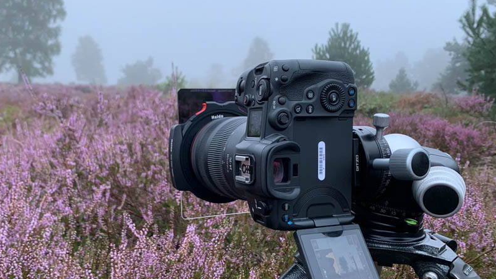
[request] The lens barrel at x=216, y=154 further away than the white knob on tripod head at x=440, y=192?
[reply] Yes
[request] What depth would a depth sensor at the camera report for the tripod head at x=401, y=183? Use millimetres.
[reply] Roughly 419 millimeters
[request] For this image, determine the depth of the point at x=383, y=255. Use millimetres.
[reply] Roughly 443 millimeters
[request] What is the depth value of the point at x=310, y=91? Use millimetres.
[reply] Roughly 405 millimeters
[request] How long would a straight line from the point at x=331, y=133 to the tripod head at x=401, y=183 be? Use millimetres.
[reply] Roughly 71 millimeters
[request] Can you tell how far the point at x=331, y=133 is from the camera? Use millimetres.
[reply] Roughly 412 millimeters
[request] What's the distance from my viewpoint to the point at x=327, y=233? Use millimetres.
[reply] Roughly 398 millimeters
